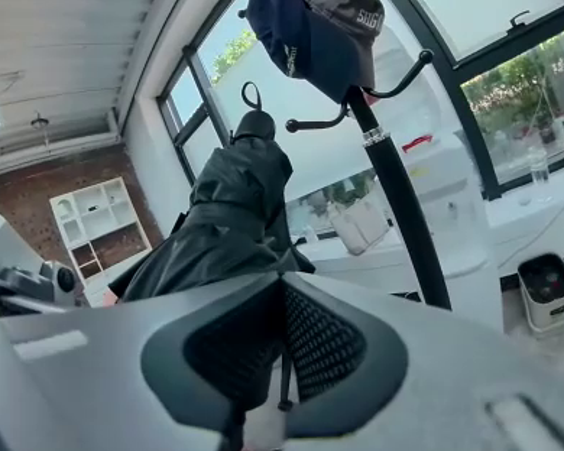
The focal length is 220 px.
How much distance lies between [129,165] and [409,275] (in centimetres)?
361.4

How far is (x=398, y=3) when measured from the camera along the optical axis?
2.080 ft

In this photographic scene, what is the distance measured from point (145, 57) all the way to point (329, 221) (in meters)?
2.411

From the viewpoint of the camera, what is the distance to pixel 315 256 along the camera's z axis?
143.0 centimetres

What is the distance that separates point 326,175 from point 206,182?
1.421 metres

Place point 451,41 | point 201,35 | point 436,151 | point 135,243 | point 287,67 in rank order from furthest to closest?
point 135,243, point 201,35, point 451,41, point 436,151, point 287,67

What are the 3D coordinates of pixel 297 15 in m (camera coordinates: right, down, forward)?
(0.022, -0.302, 0.222)

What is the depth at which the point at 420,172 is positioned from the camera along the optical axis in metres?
0.564

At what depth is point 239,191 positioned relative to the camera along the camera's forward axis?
14.4 cm

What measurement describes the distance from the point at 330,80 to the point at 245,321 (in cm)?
32.3

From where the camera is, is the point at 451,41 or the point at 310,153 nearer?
the point at 451,41

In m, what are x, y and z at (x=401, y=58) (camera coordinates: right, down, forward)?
(0.377, -0.491, 0.485)

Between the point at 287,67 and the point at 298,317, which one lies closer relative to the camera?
the point at 298,317

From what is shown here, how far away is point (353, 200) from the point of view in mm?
1468

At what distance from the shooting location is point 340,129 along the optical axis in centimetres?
125.1

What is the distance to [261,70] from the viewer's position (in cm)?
135.3

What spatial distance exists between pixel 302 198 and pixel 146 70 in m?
2.145

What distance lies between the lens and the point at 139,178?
2.872 meters

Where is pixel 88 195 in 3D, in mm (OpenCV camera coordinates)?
(-2504, -234, 2305)

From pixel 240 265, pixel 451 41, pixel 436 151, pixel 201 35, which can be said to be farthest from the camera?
pixel 201 35

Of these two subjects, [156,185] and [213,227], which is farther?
[156,185]

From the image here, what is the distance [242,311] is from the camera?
8.8cm

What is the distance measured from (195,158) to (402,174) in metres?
2.428
